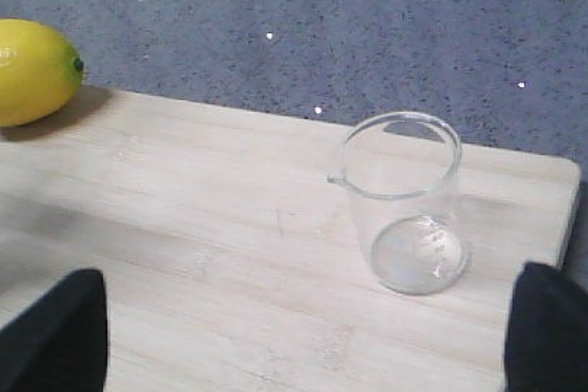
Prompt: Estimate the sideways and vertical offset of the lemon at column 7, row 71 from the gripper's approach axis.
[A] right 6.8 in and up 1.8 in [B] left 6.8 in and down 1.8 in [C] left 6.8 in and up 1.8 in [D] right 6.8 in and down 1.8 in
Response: [B] left 6.8 in and down 1.8 in

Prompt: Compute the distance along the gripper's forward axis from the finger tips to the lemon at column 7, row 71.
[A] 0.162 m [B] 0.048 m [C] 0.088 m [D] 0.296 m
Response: [D] 0.296 m

